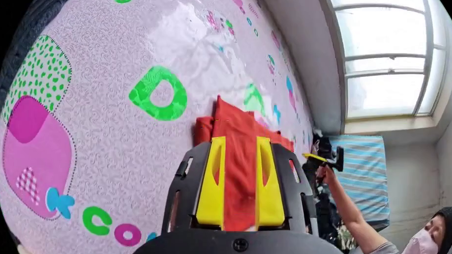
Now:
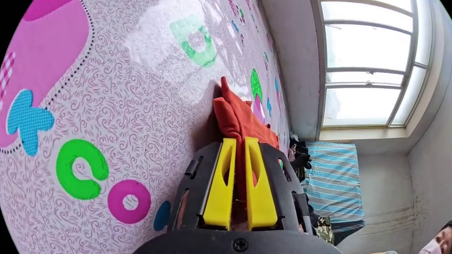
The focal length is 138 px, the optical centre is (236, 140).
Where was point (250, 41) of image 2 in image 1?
[243, 53]
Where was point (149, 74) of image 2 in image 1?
[122, 152]
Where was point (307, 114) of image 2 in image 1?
[329, 108]
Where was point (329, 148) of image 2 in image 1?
[355, 142]
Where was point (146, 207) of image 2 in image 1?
[139, 238]
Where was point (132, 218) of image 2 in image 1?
[131, 244]
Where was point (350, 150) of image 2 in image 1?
[377, 142]
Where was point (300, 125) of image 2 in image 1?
[322, 119]
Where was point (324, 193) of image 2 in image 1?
[350, 190]
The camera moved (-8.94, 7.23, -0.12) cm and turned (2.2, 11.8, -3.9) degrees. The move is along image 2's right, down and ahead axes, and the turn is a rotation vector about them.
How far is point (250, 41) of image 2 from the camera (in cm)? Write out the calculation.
Same point in image 1: (243, 53)
Lens distortion: too large to triangulate
Estimated depth ~ 41.1 cm
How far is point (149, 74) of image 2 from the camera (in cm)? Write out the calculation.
Same point in image 1: (122, 152)
Lens distortion: too large to triangulate
Estimated depth ~ 10.9 cm
